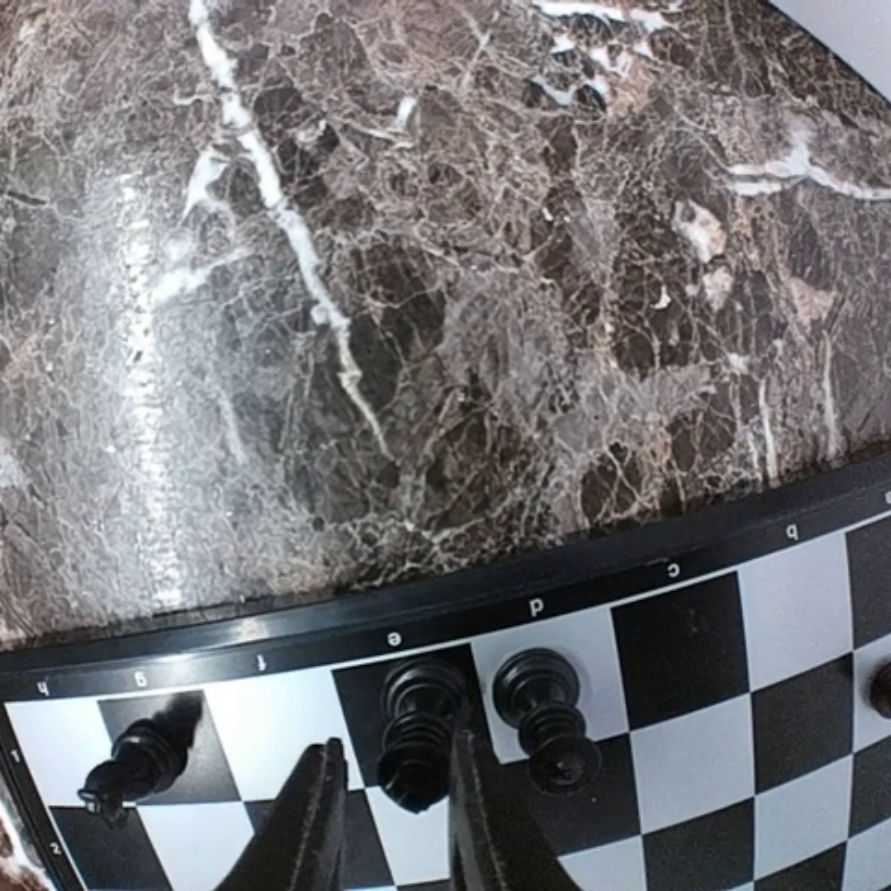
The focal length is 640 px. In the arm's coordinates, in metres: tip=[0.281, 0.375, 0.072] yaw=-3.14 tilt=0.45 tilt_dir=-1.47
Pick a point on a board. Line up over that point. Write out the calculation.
Board: at (728, 632)
Where the gripper would land: (403, 713)
Error right in the picture ≈ 0.075 m
Error up in the picture ≈ 0.009 m
Picture right, in the arm's axes = (cos(yaw), sin(yaw)) = (cos(-3.14), sin(-3.14)) = (-1.000, -0.002)
Picture up, in the arm's axes = (-sin(yaw), cos(yaw)) = (0.002, -1.000)
Move = error right · picture right + error up · picture up = 0.075 · (-1.000, -0.002) + 0.009 · (0.002, -1.000) = (-0.075, -0.009) m
Goal = tip + move = (0.281, 0.375) + (-0.075, -0.009) = (0.206, 0.366) m
Length of the move = √((-0.075)² + (-0.009)²) = 0.076 m
Already lined up (within 0.02 m)? 0.076 ≥ 0.02, so no
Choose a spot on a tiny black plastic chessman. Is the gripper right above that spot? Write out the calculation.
Tiny black plastic chessman: at (537, 687)
Where the gripper would land: (403, 713)
Error right in the picture ≈ 0.027 m
Error up in the picture ≈ 0.003 m
Picture right, in the arm's axes = (cos(yaw), sin(yaw)) = (cos(-3.14), sin(-3.14)) = (-1.000, -0.002)
Picture up, in the arm's axes = (-sin(yaw), cos(yaw)) = (0.002, -1.000)
Move = error right · picture right + error up · picture up = 0.027 · (-1.000, -0.002) + 0.003 · (0.002, -1.000) = (-0.027, -0.003) m
Goal = tip + move = (0.281, 0.375) + (-0.027, -0.003) = (0.254, 0.372) m
Length of the move = √((-0.027)² + (-0.003)²) = 0.027 m
Lined up (within 0.02 m)? 0.027 ≥ 0.02, so no
